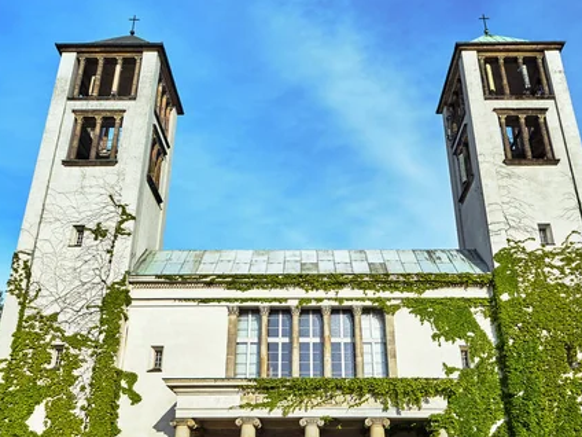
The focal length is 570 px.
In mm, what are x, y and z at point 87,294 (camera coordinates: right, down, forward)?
(-8930, 3345, 25040)

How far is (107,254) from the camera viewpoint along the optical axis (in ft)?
85.9

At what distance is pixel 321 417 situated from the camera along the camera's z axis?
820 inches

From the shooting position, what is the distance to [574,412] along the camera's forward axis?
2235cm

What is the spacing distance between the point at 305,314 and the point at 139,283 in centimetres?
766

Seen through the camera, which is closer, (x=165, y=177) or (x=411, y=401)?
(x=411, y=401)

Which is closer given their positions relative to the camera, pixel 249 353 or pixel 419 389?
pixel 419 389

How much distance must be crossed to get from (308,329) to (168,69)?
1818 cm

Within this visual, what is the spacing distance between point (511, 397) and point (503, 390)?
1.55 ft

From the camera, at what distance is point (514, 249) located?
26.3 m

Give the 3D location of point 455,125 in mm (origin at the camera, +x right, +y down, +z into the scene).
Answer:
(9990, -5633, 34641)

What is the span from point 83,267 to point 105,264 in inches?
37.6

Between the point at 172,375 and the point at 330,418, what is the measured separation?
718 cm

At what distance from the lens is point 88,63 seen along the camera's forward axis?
3294cm

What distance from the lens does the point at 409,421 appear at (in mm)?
21184

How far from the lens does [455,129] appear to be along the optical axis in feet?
113

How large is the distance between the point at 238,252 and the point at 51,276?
29.7 ft

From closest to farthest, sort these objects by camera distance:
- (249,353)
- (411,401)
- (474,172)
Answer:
(411,401) → (249,353) → (474,172)

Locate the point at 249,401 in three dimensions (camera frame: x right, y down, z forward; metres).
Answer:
(-1.55, 6.79, 21.03)

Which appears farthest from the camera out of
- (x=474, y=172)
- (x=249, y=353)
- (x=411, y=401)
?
(x=474, y=172)

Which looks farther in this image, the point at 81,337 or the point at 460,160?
the point at 460,160

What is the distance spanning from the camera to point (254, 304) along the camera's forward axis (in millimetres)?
25383

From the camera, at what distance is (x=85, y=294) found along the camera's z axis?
25041 millimetres
